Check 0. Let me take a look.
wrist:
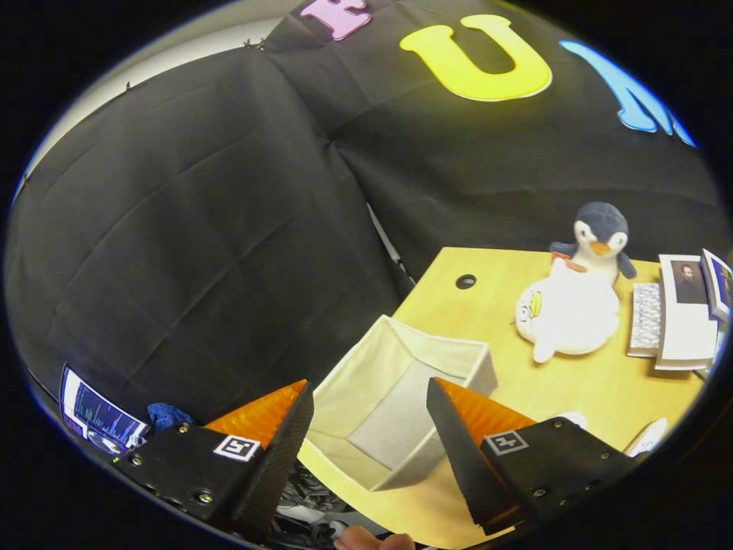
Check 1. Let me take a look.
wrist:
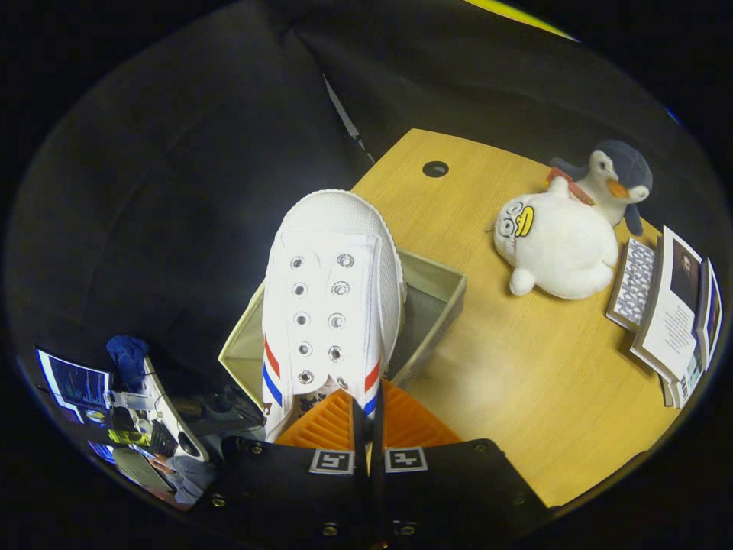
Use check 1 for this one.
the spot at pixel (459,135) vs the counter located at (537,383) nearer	The counter located at (537,383).
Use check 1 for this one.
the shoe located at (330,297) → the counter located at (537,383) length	33.9 cm.
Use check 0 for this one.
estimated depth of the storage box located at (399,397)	42.8 cm.
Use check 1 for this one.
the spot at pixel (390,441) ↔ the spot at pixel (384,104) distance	77.5 cm.
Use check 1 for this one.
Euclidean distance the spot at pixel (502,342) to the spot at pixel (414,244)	23.3 cm.
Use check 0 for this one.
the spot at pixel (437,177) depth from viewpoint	66.4 cm.
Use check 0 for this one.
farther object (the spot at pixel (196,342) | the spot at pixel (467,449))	The spot at pixel (196,342).
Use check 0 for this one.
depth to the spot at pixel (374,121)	64.3 cm.
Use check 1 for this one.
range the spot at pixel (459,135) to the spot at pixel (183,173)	77.8 cm.
